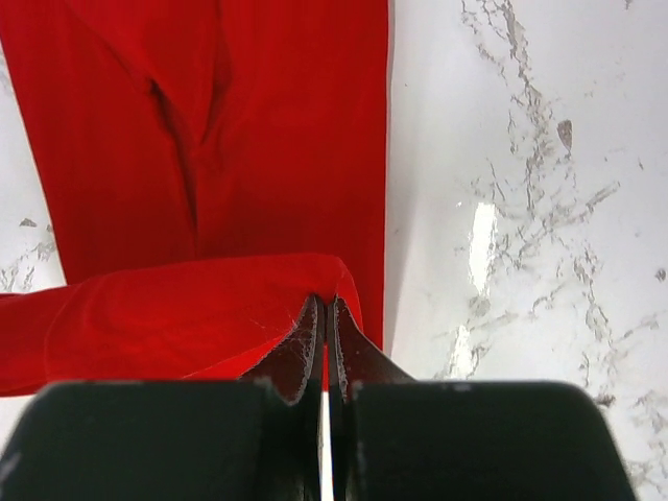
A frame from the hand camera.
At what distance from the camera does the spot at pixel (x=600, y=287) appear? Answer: 9.0 inches
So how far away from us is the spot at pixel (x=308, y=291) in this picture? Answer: 6.0 inches
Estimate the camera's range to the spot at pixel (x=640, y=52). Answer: 7.7 inches
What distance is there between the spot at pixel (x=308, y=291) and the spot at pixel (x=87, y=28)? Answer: 8.6 inches
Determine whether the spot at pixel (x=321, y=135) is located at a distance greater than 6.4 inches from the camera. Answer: Yes
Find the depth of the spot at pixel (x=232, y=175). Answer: 9.6 inches
